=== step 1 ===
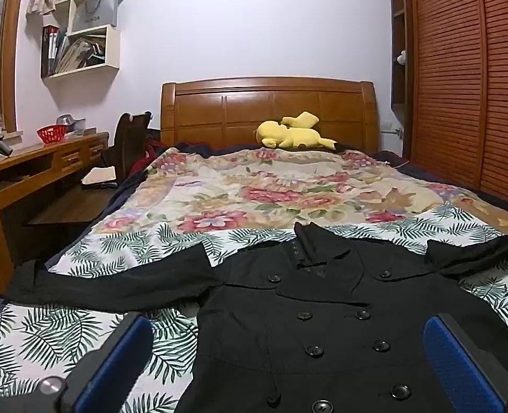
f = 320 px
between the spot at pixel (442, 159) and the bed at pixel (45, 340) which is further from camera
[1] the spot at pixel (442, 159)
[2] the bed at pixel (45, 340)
[1]
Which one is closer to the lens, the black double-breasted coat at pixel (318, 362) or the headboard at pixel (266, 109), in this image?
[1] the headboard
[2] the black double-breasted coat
[2]
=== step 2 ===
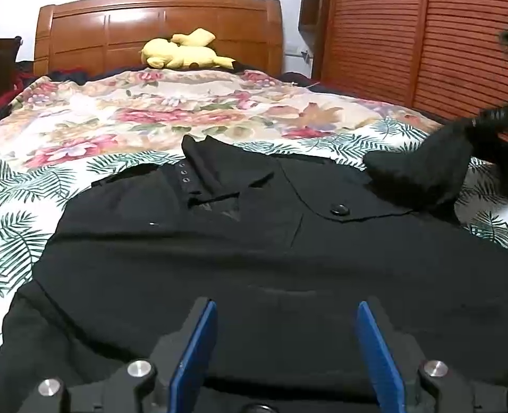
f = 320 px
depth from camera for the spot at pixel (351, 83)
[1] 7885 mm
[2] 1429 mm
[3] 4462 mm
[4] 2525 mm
[2]
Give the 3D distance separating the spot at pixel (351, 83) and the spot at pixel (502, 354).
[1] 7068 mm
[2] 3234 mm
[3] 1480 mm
[3]
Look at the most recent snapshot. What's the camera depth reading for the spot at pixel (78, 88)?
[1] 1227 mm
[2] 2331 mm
[1]
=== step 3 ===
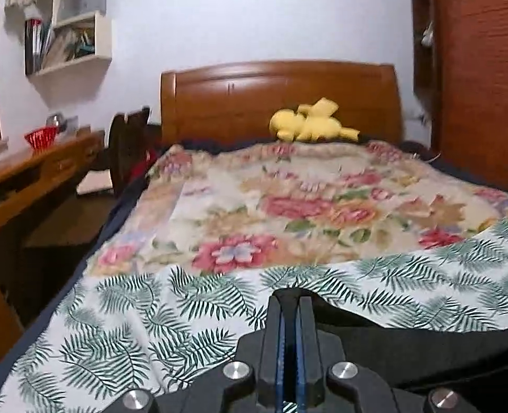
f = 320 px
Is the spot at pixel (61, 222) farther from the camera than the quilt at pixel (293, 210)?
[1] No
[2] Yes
[2]
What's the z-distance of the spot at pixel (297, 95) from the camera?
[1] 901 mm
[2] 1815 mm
[2]
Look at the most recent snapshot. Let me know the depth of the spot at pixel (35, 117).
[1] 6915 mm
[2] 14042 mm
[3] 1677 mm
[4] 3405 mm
[3]
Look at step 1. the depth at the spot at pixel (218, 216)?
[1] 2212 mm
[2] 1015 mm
[2]
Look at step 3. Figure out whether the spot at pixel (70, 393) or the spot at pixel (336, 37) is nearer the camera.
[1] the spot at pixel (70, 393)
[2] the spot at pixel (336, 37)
[1]
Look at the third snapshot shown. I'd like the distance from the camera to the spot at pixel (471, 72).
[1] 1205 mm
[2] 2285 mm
[1]
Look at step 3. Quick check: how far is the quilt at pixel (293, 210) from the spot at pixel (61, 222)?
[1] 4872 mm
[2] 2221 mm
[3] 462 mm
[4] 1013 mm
[4]
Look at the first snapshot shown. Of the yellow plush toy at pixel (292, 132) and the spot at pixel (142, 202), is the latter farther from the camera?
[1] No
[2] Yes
[1]
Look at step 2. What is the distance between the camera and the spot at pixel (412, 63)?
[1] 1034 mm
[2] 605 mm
[1]
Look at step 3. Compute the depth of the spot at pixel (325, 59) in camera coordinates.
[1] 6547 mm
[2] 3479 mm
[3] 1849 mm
[3]
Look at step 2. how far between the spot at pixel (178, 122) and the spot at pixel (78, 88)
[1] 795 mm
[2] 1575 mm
[1]
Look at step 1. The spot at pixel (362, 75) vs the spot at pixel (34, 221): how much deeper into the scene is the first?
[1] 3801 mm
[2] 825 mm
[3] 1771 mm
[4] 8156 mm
[2]
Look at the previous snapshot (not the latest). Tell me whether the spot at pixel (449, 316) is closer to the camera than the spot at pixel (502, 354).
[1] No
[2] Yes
[1]
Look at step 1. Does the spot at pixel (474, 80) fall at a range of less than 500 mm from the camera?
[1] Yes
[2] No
[2]
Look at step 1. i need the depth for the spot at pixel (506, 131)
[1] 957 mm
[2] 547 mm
[1]
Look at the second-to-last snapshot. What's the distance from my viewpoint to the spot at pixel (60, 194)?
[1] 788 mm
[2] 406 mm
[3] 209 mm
[2]
